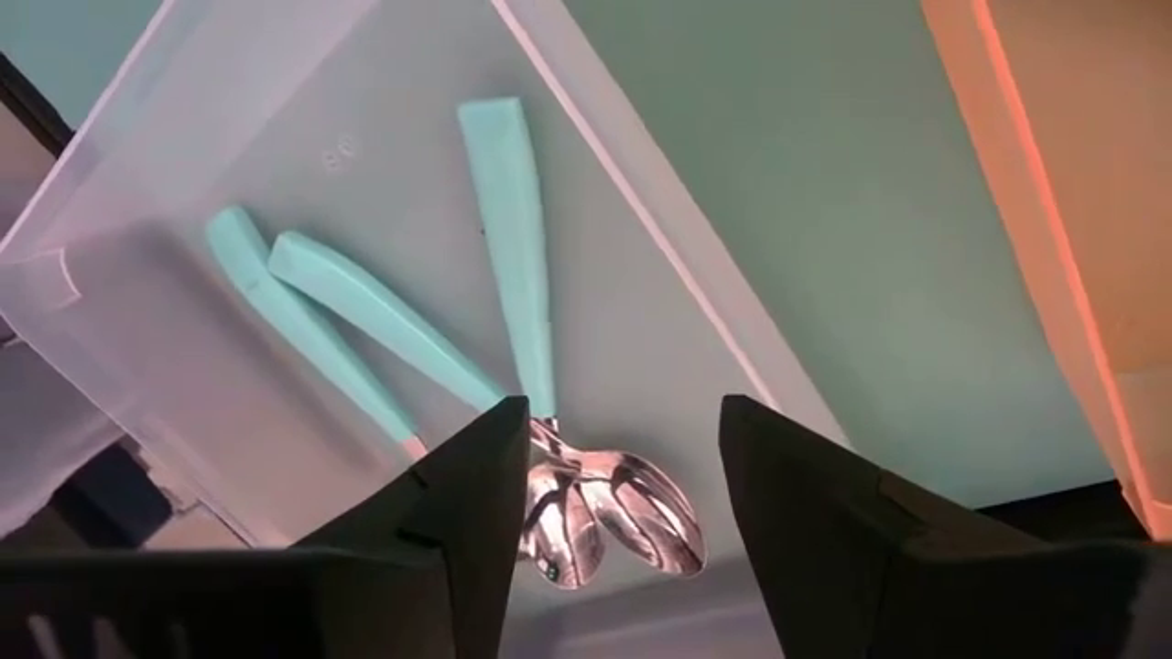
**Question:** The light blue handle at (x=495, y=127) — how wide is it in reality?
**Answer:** About 1.7 centimetres.

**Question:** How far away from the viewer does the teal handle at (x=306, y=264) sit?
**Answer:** Approximately 20.6 centimetres.

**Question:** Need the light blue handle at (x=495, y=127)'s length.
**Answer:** About 10.5 centimetres, I think.

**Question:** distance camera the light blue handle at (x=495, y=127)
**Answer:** Roughly 17.2 centimetres.

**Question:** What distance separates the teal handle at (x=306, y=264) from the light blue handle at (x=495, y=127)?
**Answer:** Somewhere around 8.6 centimetres.

